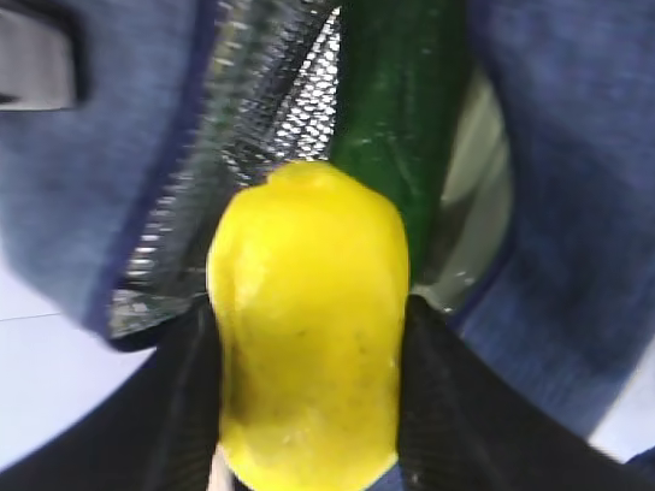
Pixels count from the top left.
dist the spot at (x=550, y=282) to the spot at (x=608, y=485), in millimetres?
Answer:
Best guess: 65 millimetres.
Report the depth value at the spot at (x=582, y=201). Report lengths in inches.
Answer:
It's roughly 4 inches from the lens.
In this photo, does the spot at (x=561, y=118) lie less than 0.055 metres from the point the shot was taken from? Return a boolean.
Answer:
False
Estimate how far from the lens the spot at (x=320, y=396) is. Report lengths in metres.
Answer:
The camera is 0.10 metres from the spot at (x=320, y=396).
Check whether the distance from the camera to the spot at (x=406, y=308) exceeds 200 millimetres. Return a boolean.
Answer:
False
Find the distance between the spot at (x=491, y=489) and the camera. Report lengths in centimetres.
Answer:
Close to 6 centimetres.
